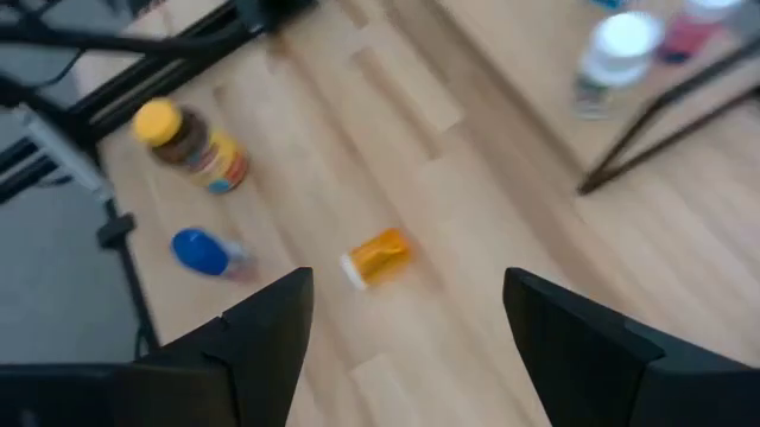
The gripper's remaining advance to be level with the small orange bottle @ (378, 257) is 27.3 centimetres.
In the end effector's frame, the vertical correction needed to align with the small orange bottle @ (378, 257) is 13.0 centimetres down.
